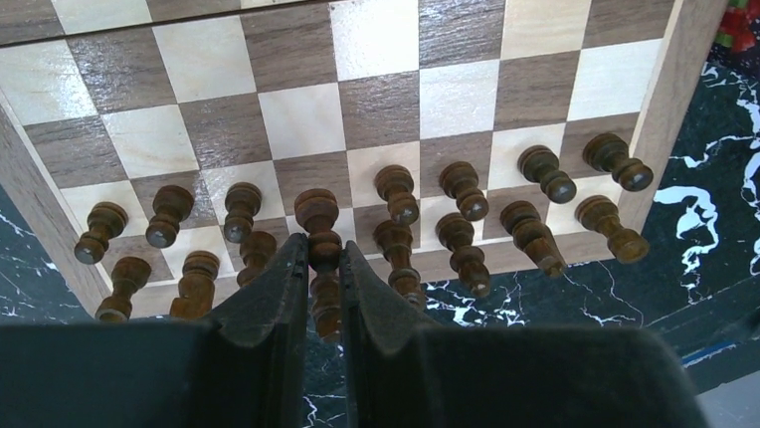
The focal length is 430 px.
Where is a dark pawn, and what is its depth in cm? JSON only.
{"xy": [606, 149], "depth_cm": 17.6}
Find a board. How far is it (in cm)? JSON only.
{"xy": [289, 97], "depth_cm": 16.4}
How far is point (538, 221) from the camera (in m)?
0.186
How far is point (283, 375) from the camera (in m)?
0.069
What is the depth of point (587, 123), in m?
0.177
